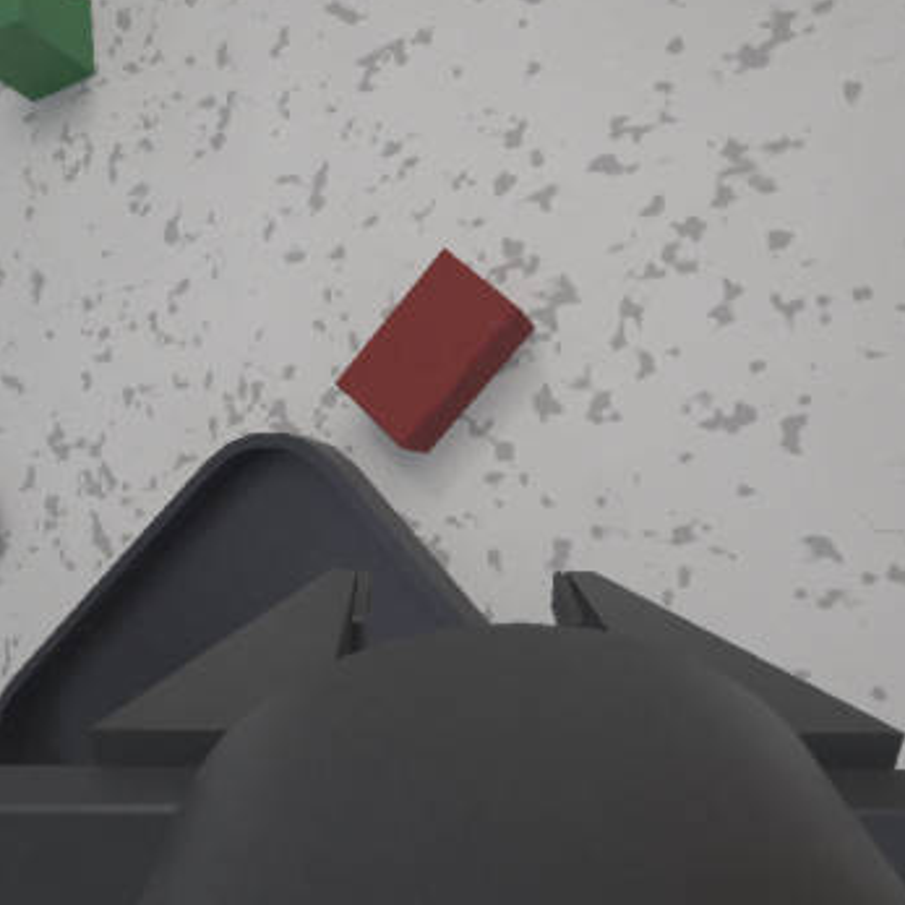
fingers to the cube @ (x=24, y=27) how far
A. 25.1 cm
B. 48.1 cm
A
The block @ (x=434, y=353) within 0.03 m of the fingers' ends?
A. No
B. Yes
A
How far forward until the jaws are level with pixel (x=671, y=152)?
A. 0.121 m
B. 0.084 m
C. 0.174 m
B
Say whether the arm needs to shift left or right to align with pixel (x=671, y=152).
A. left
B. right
B
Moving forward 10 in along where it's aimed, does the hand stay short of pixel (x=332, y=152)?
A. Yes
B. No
B
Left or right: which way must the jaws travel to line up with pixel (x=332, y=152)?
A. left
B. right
A
